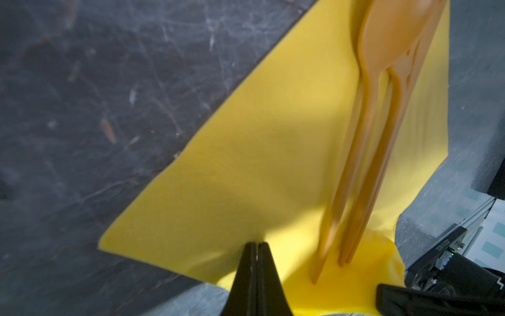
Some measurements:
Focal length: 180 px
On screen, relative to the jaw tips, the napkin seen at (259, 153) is higher.
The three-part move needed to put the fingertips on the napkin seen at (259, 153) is 0.00 m right, 0.05 m up and 0.01 m forward.
